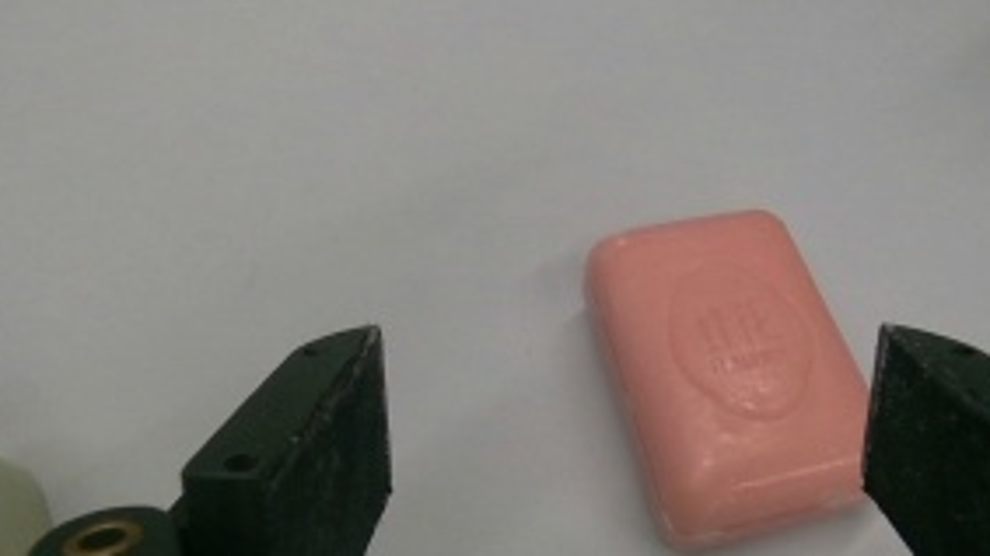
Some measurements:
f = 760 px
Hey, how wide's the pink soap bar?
about 5.1 cm
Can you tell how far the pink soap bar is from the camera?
about 17.2 cm
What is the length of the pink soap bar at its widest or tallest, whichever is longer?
about 7.5 cm
